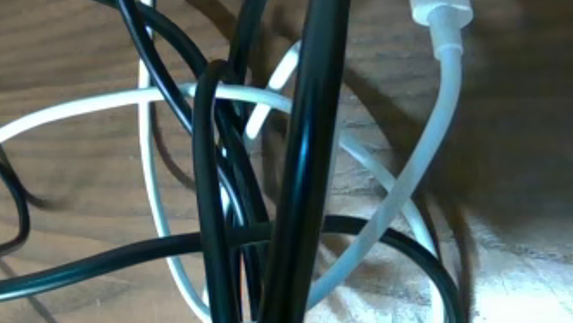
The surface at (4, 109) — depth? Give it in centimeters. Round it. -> 18 cm
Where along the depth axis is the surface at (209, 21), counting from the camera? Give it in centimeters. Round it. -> 13 cm
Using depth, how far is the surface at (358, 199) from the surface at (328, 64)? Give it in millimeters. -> 66 mm
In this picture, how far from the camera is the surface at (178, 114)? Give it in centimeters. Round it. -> 13 cm
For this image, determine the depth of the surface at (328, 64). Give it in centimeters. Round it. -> 7 cm
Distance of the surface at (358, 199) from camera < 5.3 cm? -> No
